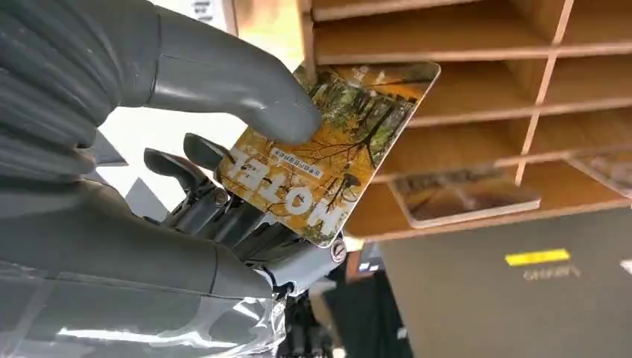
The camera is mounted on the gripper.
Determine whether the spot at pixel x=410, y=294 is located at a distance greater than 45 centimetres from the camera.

no

